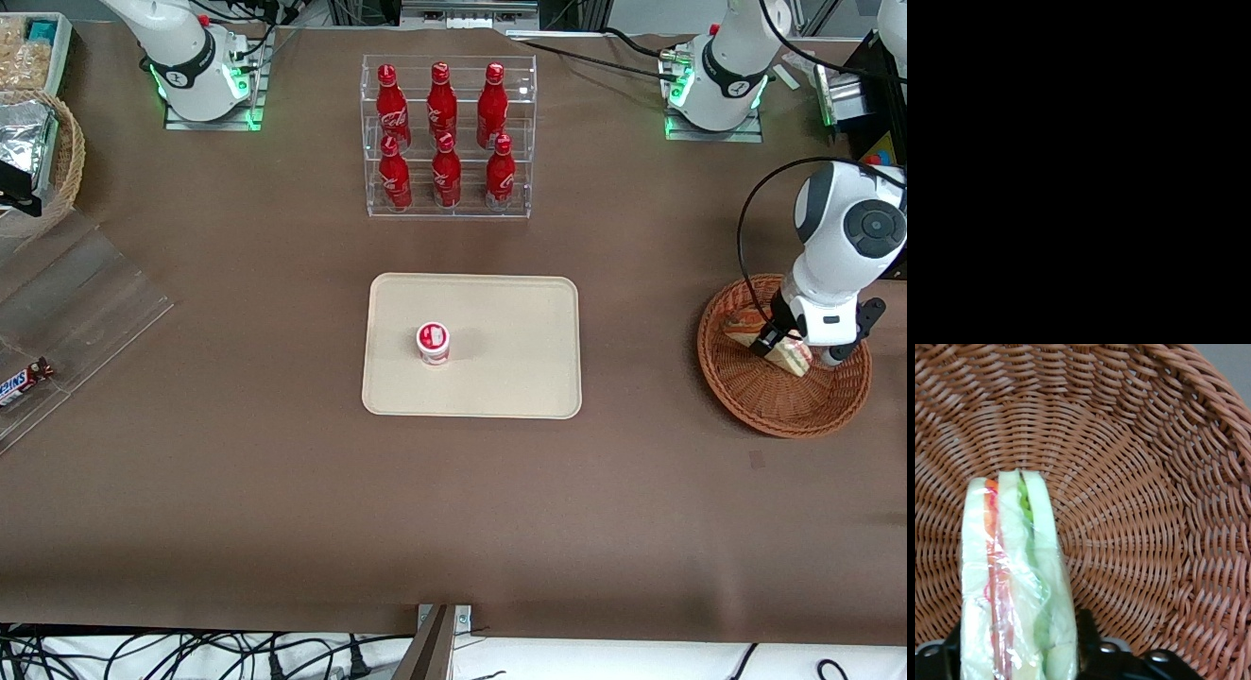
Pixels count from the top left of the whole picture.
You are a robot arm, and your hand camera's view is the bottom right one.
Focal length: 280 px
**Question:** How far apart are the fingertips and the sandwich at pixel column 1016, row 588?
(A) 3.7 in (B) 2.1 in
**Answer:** B

